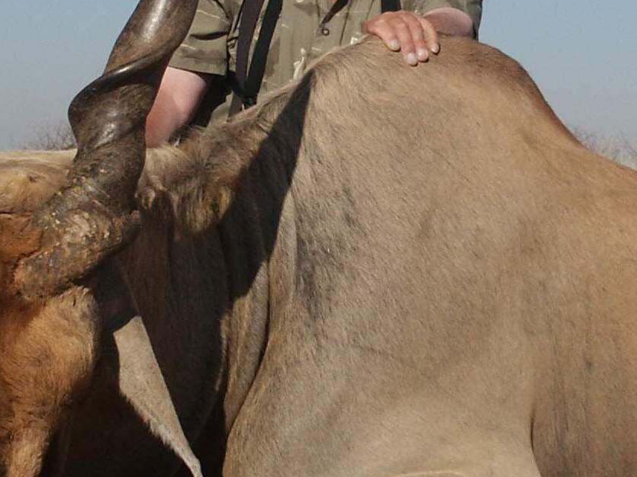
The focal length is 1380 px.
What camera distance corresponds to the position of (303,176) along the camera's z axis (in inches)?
166

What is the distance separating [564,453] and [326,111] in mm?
1295

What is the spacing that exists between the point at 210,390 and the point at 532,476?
0.95m

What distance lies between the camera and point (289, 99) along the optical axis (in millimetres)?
4406

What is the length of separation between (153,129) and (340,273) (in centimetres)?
207

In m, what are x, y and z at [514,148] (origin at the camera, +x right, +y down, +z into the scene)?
(0.64, -0.29, 4.45)

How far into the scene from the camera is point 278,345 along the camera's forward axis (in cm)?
406

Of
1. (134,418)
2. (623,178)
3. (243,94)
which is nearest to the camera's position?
(134,418)

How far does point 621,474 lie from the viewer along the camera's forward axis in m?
4.40

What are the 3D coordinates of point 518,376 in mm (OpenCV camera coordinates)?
(593, 407, 4087)

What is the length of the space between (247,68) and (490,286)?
7.28 feet

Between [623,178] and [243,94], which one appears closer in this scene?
[623,178]

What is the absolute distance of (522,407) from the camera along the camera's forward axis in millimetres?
4059

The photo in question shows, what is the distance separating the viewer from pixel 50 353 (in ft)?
10.3

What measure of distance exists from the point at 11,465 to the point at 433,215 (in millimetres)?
1571

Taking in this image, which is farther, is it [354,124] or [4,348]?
[354,124]

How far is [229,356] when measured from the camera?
13.3 feet

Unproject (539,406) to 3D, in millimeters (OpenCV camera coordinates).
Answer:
(667, 506, 4160)

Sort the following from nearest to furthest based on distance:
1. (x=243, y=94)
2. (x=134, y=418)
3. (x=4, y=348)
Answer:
(x=4, y=348) → (x=134, y=418) → (x=243, y=94)

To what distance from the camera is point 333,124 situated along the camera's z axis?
432cm

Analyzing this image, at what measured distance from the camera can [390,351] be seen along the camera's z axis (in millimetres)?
3918

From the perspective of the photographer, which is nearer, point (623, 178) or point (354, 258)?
point (354, 258)

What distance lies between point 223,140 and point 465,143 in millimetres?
777
